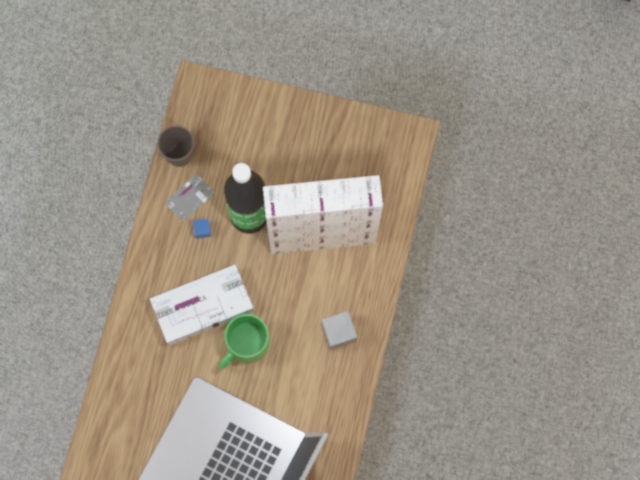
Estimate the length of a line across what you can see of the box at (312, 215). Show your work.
Physical size ≈ 20.0 cm
Opposite edges: (267, 220), (381, 209)
Size in pixels = sqrt((381 - 267)^2 + (220 - 209)^2) = 115 px
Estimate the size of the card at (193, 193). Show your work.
Physical size ≈ 8.2 cm
Opposite edges: (174, 211), (205, 183)
Size in pixels = sqrt((205 - 174)^2 + (211 - 183)^2) = 42 px
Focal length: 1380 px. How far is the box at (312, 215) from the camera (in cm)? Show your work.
Depth = focal length * physical size / size in pixels = 1380 * 20.0 / 115 = 240.0 cm
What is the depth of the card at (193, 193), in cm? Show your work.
Depth = focal length * physical size / size in pixels = 1380 * 8.2 / 42 = 269.4 cm
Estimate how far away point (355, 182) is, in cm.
240.1
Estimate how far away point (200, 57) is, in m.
3.518
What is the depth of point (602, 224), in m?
3.420
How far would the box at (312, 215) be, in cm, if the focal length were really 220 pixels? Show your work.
Depth = focal length * physical size / size in pixels = 220 * 20.0 / 115 = 38.3 cm
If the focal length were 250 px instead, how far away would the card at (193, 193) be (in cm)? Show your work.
Depth = focal length * physical size / size in pixels = 250 * 8.2 / 42 = 48.8 cm
